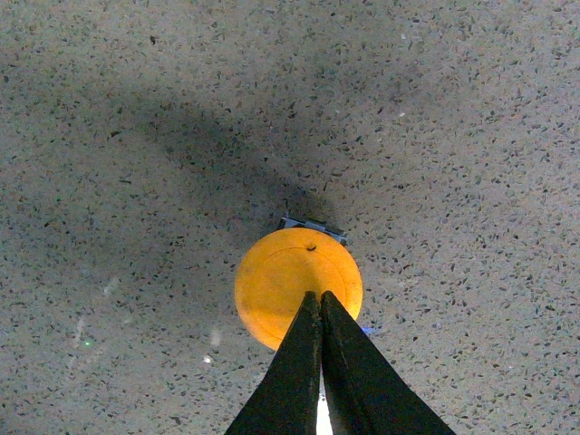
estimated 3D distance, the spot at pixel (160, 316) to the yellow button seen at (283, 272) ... 106 millimetres
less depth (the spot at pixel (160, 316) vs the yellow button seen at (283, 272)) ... the yellow button seen at (283, 272)
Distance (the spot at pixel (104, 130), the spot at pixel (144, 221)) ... 48 millimetres
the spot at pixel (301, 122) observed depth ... 168 millimetres
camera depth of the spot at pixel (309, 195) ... 170 millimetres
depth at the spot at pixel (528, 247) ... 165 millimetres
